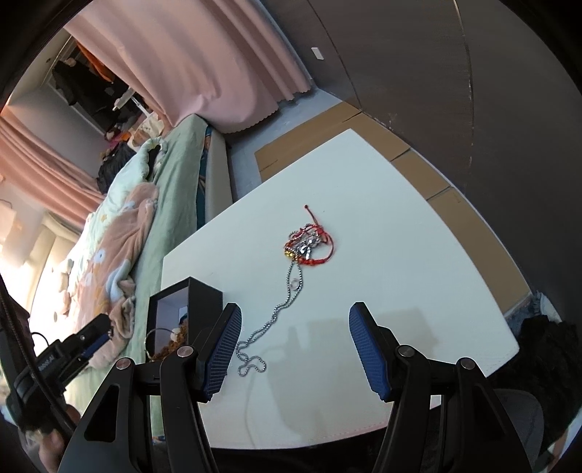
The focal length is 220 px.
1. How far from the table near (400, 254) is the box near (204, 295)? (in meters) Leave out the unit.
0.222
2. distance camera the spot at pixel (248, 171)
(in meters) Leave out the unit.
1.238
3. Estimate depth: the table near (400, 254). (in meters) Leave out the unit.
0.192
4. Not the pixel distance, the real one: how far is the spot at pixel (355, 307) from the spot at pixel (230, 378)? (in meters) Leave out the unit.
0.194
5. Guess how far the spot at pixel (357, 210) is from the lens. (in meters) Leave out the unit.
0.238
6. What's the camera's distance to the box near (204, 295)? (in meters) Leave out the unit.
0.252
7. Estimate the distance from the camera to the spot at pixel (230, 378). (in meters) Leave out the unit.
0.220
